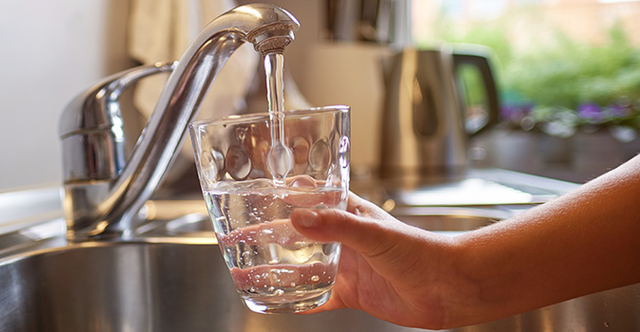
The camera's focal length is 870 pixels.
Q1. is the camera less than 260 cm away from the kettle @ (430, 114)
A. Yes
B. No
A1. A

